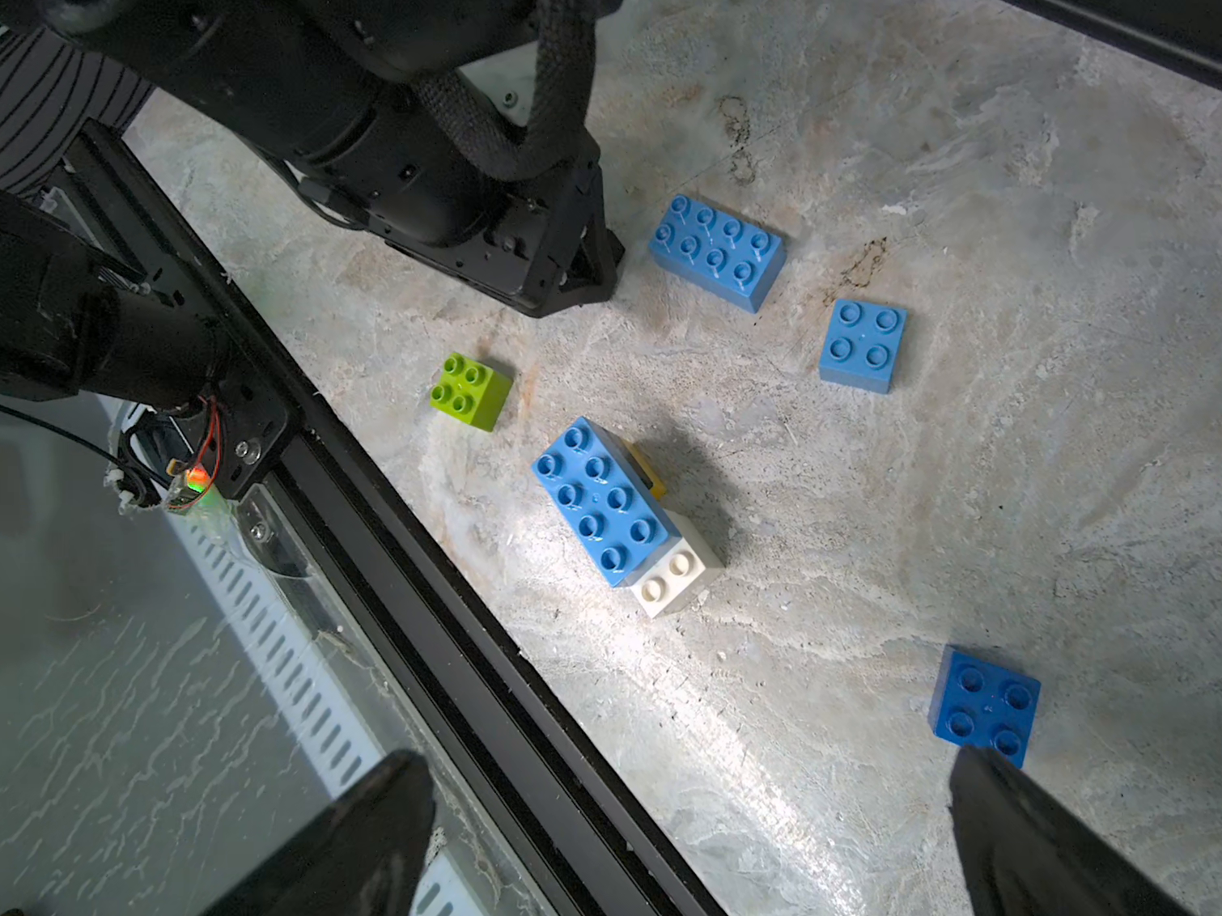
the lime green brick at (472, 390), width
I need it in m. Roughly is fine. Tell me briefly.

Around 0.04 meters, I'd say.

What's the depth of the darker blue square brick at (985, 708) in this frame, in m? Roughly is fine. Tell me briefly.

Its depth is about 0.21 meters.

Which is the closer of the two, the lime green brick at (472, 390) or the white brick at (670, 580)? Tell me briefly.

Looks like the white brick.

